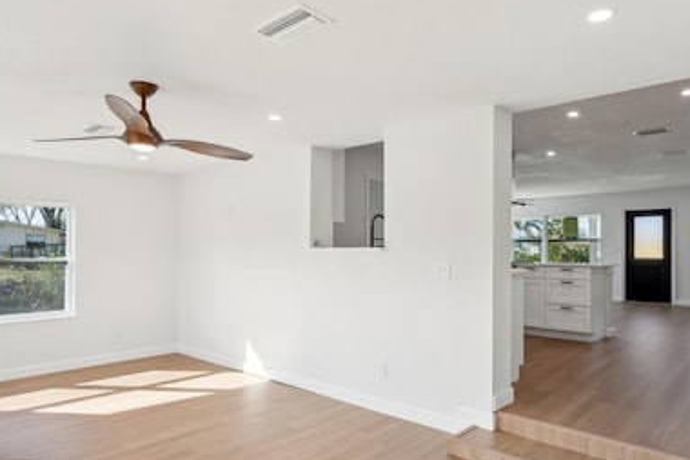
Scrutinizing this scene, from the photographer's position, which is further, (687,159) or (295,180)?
(687,159)

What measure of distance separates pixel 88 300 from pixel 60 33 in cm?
457

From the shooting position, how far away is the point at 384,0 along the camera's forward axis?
2098 mm

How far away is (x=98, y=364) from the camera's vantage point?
6.35 meters

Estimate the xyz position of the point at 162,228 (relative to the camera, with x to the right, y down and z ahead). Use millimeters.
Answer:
(-2493, -13, 6997)

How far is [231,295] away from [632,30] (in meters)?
5.02

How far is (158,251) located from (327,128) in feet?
12.4

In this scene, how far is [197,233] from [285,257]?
6.29 feet

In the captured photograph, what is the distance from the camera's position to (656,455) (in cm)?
268

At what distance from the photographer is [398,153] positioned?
4176 mm

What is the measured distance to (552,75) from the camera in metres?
2.88

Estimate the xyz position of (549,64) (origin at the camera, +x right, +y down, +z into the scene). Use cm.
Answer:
(119, -95, 271)

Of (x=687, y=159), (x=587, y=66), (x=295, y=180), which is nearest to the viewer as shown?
(x=587, y=66)

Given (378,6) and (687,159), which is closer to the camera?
(378,6)

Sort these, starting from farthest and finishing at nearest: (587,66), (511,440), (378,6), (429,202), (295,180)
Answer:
(295,180) > (429,202) > (511,440) > (587,66) > (378,6)

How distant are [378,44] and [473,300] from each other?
201 centimetres

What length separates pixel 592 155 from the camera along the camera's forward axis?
6094 mm

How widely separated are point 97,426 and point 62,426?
0.28 m

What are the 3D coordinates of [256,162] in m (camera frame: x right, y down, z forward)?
(-0.98, -0.77, 5.73)

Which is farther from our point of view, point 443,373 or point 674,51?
point 443,373

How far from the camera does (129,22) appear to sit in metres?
2.42

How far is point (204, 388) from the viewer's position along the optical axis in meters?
5.20

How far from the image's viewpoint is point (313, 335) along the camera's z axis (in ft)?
16.3
